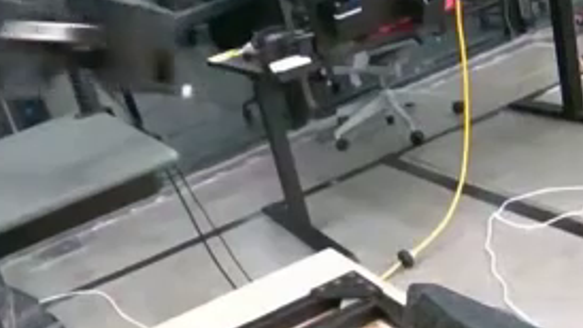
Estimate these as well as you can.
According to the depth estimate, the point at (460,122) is 3.67 m from the camera.
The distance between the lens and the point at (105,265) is 3.12 m.
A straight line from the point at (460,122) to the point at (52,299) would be 2.18 m long.
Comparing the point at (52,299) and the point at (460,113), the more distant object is the point at (460,113).
